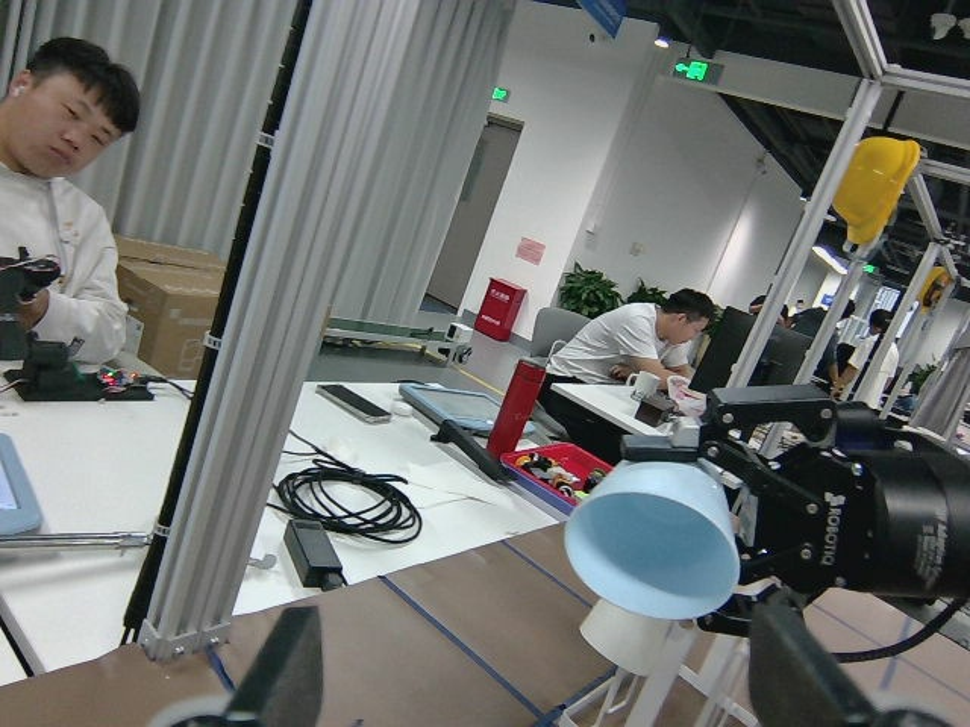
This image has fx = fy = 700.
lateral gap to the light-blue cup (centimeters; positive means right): 8.1
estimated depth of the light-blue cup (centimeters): 41.1
